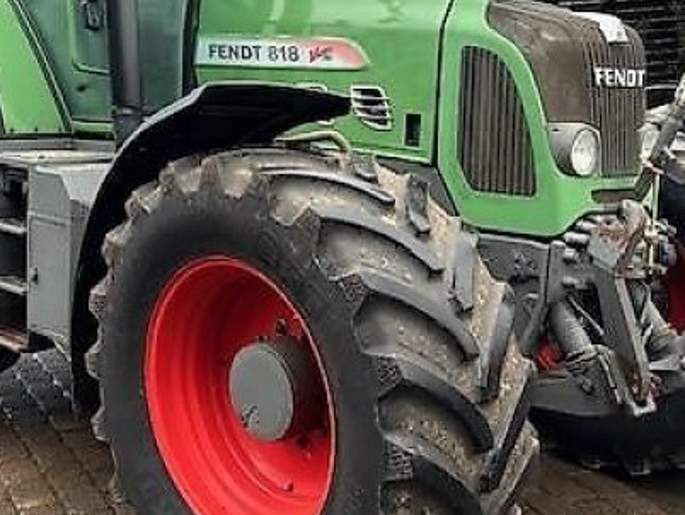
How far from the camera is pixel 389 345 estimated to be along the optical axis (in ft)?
8.87

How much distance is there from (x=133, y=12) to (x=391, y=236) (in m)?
1.45

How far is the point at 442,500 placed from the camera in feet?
8.91

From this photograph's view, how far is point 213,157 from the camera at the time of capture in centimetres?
305

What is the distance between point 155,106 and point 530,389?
1706 mm

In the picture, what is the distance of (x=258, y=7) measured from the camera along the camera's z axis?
3.85 m

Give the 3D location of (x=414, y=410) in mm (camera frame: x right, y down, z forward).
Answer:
(155, 328, 2699)

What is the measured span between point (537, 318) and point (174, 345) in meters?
0.99

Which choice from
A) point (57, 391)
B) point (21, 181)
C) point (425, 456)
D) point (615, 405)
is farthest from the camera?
point (57, 391)

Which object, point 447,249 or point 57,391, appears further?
point 57,391

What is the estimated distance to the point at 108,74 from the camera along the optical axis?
4.07m

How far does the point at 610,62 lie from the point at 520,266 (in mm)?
700

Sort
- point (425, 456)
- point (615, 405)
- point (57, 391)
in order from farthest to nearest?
point (57, 391) → point (615, 405) → point (425, 456)

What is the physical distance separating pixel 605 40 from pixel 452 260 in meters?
1.18

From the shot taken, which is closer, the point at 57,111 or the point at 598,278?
the point at 598,278

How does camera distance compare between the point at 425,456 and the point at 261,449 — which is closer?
the point at 425,456

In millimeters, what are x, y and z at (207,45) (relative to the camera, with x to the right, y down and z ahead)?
(-444, -696, 3973)

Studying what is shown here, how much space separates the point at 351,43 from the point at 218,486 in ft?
4.39

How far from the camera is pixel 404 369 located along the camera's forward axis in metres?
2.67

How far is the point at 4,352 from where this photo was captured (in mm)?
4531

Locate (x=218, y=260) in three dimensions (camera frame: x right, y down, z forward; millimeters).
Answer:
(-308, 6, 3054)

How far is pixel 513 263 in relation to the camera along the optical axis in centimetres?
345

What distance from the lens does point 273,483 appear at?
3.32 meters
